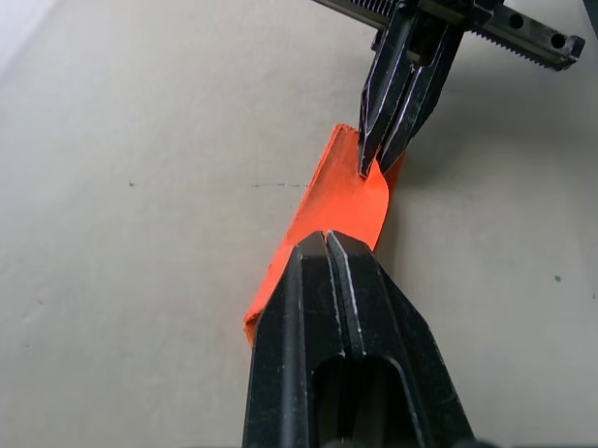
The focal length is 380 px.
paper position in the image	column 327, row 198
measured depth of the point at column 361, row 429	0.062 m.
